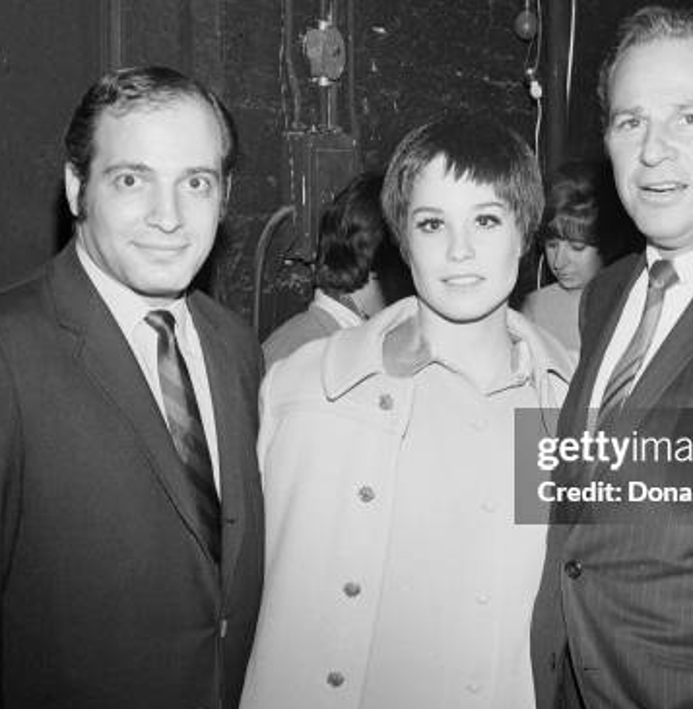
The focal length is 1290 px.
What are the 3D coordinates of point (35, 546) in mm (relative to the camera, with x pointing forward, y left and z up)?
(1929, 450, -278)

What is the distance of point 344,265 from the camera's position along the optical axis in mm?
3170

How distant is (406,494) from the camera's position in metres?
2.18

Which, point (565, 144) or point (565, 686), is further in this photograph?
point (565, 144)

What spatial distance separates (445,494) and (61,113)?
1.23 meters

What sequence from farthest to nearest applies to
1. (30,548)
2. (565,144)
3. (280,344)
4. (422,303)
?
(565,144) > (280,344) > (422,303) > (30,548)

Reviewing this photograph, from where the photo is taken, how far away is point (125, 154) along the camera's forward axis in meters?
2.03

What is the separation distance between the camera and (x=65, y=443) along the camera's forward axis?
6.33 ft

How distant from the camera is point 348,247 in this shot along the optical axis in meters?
3.18

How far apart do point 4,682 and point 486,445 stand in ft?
2.78

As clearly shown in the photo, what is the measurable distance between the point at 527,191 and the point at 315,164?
3.81 ft

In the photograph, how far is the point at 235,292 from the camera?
3.27m

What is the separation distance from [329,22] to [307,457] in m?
1.57

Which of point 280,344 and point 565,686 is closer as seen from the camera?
point 565,686

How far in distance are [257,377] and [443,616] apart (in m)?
0.57

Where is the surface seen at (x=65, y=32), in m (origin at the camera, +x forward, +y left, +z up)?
(2.76, 0.60, 0.69)

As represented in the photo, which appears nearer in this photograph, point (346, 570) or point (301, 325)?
point (346, 570)

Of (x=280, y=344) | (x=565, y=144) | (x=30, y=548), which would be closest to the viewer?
(x=30, y=548)

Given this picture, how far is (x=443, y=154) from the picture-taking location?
7.33 ft

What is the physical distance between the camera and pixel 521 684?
2.17 m

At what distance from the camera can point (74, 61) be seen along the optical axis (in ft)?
9.12

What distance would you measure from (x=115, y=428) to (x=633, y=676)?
34.6 inches

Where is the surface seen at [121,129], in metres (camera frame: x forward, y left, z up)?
(2.04, 0.35, 0.36)
